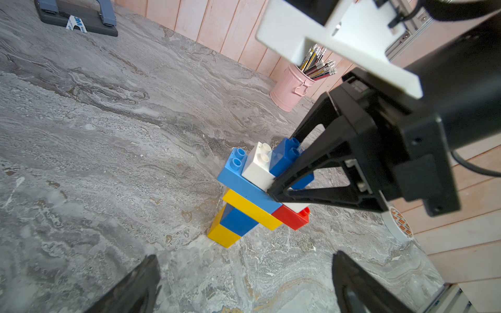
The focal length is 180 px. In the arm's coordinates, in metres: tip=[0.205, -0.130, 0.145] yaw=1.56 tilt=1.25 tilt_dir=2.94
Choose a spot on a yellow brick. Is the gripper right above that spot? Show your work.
Yellow brick: pixel (254, 212)
Where the gripper would land: (184, 291)
Offset right in the image: about 0.030 m
Offset up in the image: about 0.049 m
Image right, in the arm's axes = (cos(yaw), sin(yaw)) = (cos(1.56), sin(1.56)) = (0.011, 1.000)
Image up, in the arm's axes = (-sin(yaw), cos(yaw)) = (-1.000, 0.011)
Move = offset right * image right + offset up * image up = 0.030 * (0.011, 1.000) + 0.049 * (-1.000, 0.011) = (-0.049, 0.031) m
New position = tip + move = (0.205, -0.130) + (-0.049, 0.031) = (0.156, -0.099) m
Length of the move = sqrt((-0.049)^2 + 0.031^2) = 0.058 m
Lined up (within 0.02 m)? 0.058 >= 0.02, so no
